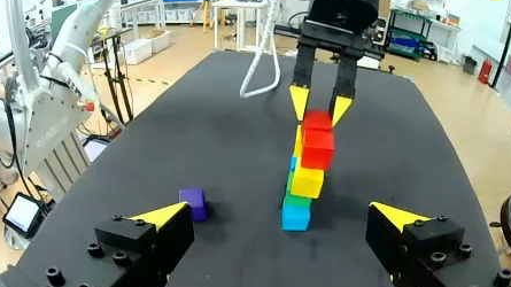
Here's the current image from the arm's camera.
Operator: narrower than 20 millimeters, the red cube at (318, 146)? Answer yes or no.
Robot: no
